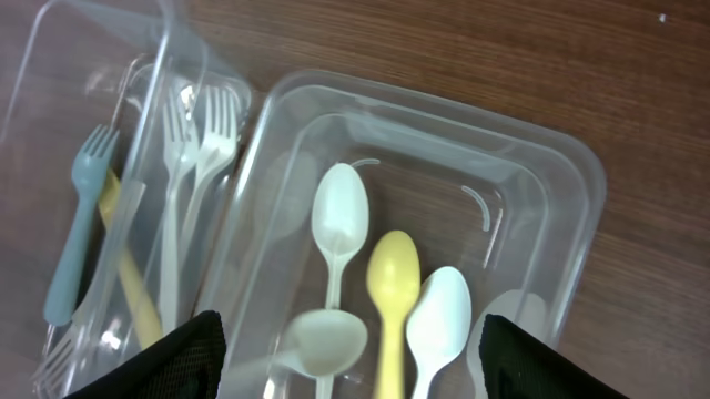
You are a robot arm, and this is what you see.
The fork at <92, 160> sideways from the fingers: how far?
18.7 cm to the left
How far in the gripper's pointing direction does the fork at <92, 160> lie beyond the fingertips?
17.1 cm
